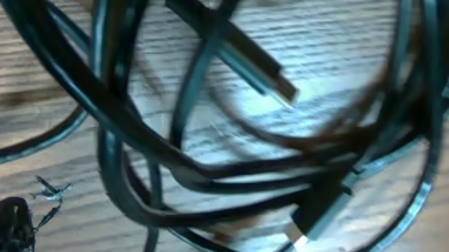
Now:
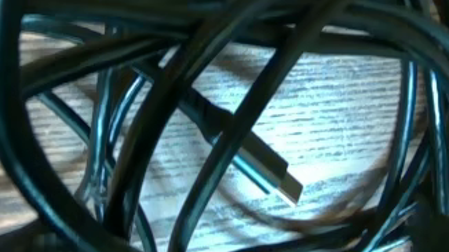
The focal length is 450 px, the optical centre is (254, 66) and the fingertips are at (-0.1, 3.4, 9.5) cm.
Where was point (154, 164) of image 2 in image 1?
[155, 79]
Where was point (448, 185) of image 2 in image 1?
[440, 93]
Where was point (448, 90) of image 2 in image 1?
out of view
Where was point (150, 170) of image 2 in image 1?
[151, 84]
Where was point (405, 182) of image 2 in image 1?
[401, 95]
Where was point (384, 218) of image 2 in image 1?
[381, 129]
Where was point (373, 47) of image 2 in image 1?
out of view
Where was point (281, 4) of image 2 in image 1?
out of view
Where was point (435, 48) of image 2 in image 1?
out of view
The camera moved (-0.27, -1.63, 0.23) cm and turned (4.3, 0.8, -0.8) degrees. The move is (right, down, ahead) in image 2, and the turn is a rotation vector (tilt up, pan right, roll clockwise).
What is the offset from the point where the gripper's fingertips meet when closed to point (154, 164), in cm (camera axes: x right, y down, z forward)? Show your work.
In image 1: (155, 79)
Lens distortion: small
With the camera's turn undone = (155, 79) rotated by (-4.3, -0.8, 0.8) degrees = (147, 112)
Disparity in y = 112 − 164 = -52 px
Pixels from centre = 112 − 66 = 46 px
Depth = (focal length × move down − pixels from centre × move ahead) ÷ disparity = (450 × (-1.63) − 46 × 0.23) ÷ (-52) = (-733.5 − 10.58) ÷ (-52) = -744.08 ÷ (-52) = 14.3 cm
Right of the camera = (x − centre x) × depth ÷ focal length = (154 − 254) × 14.3 ÷ 450 = -3.2 cm
Down from the camera = (y − centre y) × depth ÷ focal length = (164 − 66) × 14.3 ÷ 450 = 3.1 cm
From the fingertips = (right, down, depth) − fingertips = (-3.2, 3.1, 14.3) − (-0.1, 3.4, 9.5) = (-3.1, -0.3, 4.8) cm
Would the fingertips close on that exact spot? no
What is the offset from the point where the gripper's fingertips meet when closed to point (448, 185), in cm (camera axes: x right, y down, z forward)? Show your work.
In image 1: (440, 93)
Lens distortion: small
With the camera's turn undone = (440, 93) rotated by (-4.3, -0.8, 0.8) degrees = (433, 129)
Disparity in y = 129 − 185 = -56 px
Pixels from centre = 129 − 66 = 63 px
Depth = (focal length × move down − pixels from centre × move ahead) ÷ disparity = (450 × (-1.63) − 63 × 0.23) ÷ (-56) = (-733.5 − 14.49) ÷ (-56) = -747.99 ÷ (-56) = 13.4 cm
Right of the camera = (x − centre x) × depth ÷ focal length = (448 − 254) × 13.4 ÷ 450 = 5.8 cm
Down from the camera = (y − centre y) × depth ÷ focal length = (185 − 66) × 13.4 ÷ 450 = 3.5 cm
From the fingertips = (right, down, depth) − fingertips = (5.8, 3.5, 13.4) − (-0.1, 3.4, 9.5) = (5.9, 0.1, 3.9) cm
Would the fingertips close on that exact spot? no
